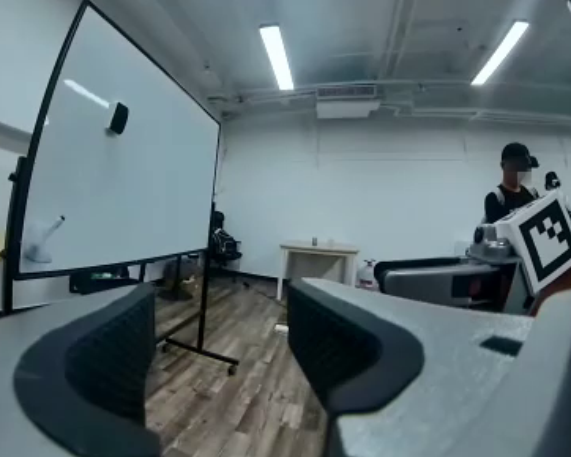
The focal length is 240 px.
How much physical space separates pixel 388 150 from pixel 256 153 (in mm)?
2434

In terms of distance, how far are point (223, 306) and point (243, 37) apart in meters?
3.465

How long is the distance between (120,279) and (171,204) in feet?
3.747

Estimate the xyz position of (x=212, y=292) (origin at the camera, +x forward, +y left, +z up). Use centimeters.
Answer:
(321.7, 96.1, -90.6)

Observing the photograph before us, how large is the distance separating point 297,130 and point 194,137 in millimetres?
3403

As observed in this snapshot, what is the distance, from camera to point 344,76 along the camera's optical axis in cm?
354.0

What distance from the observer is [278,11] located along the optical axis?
81.94 inches

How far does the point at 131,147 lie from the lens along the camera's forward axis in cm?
75.3

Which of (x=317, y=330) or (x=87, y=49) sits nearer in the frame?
(x=317, y=330)

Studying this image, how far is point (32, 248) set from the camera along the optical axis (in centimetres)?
42.2

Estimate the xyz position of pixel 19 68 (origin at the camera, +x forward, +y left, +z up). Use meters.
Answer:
(0.739, 1.823, 1.039)

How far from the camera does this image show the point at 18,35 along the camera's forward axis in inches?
24.05

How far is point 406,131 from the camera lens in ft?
13.633

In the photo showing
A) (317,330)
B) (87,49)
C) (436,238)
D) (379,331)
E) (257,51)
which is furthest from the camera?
(436,238)

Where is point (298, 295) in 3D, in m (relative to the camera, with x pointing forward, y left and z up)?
(0.101, -0.006, -0.027)

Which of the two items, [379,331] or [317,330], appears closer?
[379,331]

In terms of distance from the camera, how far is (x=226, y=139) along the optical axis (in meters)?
4.370

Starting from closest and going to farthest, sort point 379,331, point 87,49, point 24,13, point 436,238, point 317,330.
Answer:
point 379,331
point 317,330
point 87,49
point 24,13
point 436,238

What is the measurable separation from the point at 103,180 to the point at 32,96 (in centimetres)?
143.9

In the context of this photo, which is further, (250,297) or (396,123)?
(396,123)

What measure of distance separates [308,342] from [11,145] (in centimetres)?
218.1

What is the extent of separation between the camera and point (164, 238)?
107.6 cm

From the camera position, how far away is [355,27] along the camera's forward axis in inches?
93.91
